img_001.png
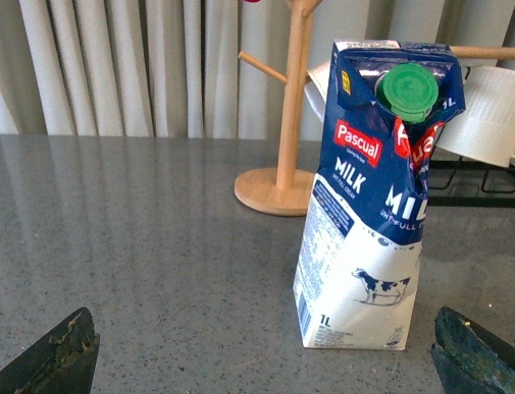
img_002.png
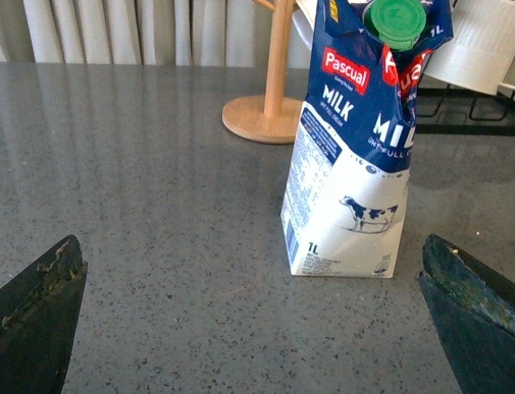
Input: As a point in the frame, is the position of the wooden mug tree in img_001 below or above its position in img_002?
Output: below
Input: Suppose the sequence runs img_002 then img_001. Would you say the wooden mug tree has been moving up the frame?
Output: no
